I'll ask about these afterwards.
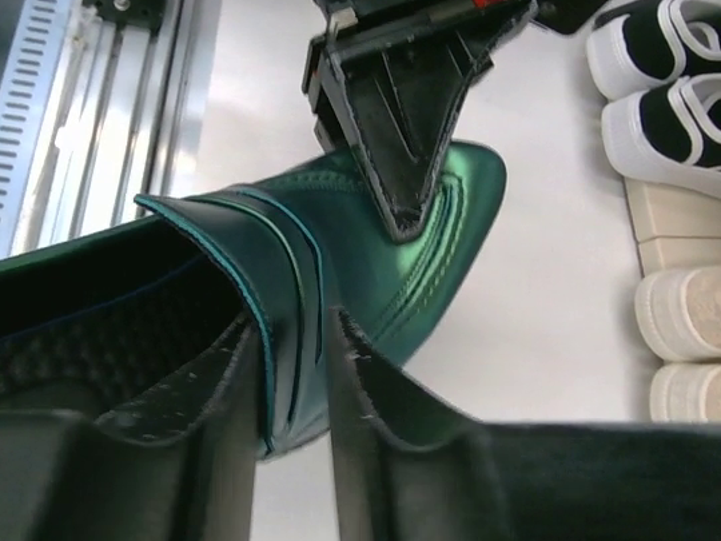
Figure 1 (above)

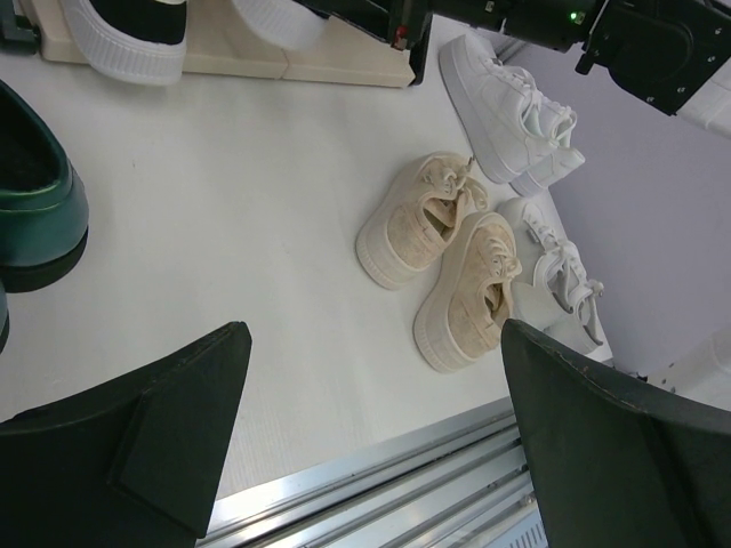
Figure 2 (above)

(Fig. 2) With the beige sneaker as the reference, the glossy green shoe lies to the left in the picture.
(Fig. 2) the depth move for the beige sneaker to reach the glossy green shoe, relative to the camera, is closer
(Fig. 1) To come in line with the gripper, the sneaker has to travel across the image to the left.
